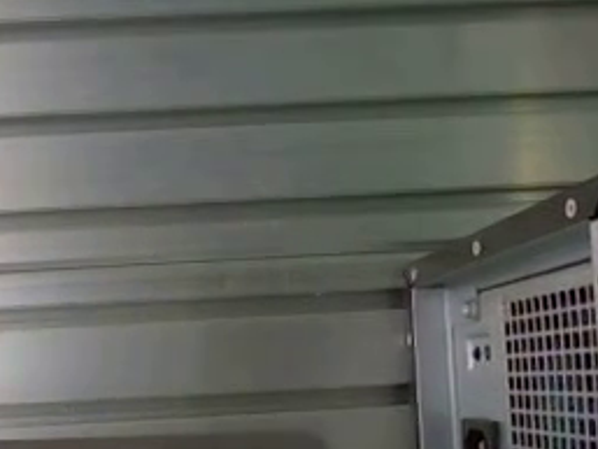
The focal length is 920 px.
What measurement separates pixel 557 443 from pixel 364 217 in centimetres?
13.9

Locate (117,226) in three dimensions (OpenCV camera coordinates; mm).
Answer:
(-75, 1, 376)

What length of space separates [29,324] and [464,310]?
171mm

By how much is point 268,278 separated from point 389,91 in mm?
93

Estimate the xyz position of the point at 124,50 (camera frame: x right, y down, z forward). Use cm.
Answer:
(-7.3, -7.2, 38.9)

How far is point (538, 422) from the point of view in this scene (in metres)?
0.30

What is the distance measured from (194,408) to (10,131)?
13.7 cm

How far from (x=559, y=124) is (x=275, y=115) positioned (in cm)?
12.0

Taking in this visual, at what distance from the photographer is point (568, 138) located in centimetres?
41.3

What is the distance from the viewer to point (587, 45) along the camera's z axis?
1.382ft

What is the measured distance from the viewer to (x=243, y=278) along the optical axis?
0.38 m

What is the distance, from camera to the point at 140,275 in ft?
1.23

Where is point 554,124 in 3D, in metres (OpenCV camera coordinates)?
(0.106, -0.040, 0.413)

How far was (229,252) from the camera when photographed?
381 mm

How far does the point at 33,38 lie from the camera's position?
384 millimetres

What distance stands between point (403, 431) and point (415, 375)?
0.02m

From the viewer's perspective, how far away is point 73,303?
1.206 feet

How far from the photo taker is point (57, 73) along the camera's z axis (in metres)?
0.38
